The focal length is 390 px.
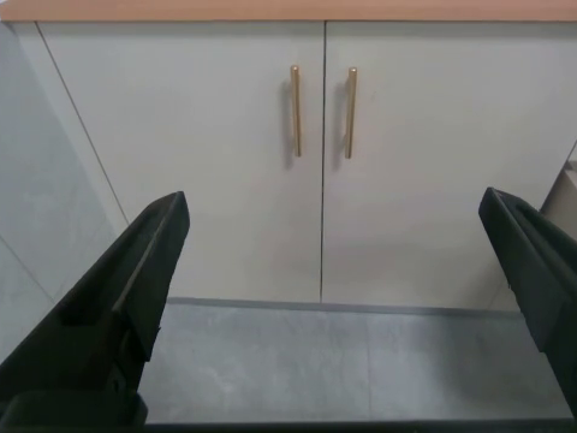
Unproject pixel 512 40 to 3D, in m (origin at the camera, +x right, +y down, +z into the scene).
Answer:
(0.307, -0.242, 0.516)

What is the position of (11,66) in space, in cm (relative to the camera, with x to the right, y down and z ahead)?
(-39.5, -21.4, 57.0)

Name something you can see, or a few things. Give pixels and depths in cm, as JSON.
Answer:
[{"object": "cabinet doors", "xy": [225, 156], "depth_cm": 68.9}]

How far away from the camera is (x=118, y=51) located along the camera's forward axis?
0.577 metres

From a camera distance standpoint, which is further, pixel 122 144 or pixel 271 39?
pixel 122 144

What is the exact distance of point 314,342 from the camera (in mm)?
1005

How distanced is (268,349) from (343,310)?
0.227 metres

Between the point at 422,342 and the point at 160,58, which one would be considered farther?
the point at 422,342

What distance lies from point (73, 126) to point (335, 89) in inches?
17.45

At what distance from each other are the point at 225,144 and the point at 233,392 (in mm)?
599

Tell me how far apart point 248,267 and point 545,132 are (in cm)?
63.6

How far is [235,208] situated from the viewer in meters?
0.771

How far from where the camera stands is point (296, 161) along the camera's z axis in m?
0.685

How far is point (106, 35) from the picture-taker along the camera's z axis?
563 millimetres

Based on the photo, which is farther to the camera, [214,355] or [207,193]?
[214,355]

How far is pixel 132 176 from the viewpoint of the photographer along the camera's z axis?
73.4cm

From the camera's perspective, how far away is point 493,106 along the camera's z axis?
585 millimetres

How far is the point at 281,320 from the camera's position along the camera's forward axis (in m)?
1.057
